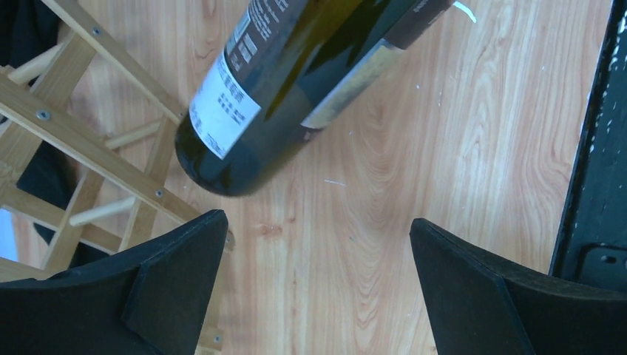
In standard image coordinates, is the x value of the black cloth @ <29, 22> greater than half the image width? No.
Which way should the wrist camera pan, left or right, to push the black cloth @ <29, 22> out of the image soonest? Right.
